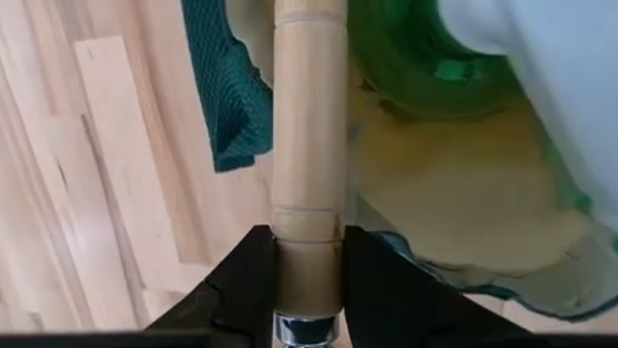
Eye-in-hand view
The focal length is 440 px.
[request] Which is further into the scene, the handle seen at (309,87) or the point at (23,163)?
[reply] The point at (23,163), by depth.
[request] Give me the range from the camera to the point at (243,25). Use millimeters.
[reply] Depth: 119 mm.
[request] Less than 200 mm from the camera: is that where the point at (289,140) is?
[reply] Yes
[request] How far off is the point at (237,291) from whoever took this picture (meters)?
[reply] The point at (237,291) sits about 0.071 m away.
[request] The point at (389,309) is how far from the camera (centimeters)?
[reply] It's roughly 7.1 cm from the lens.
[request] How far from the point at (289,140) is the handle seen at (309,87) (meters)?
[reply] 0.012 m or so.
